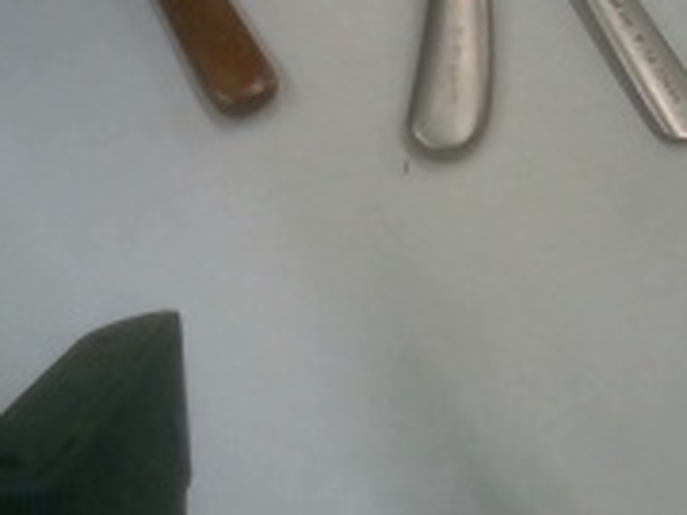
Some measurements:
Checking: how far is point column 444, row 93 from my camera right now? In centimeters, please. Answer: 18.8 cm
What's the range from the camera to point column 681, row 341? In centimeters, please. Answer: 17.2 cm
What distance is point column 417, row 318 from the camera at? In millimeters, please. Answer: 177 mm
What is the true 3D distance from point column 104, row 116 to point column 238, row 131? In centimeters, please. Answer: 3.1 cm
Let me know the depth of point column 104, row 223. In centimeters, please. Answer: 18.7 cm
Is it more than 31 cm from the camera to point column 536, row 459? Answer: no
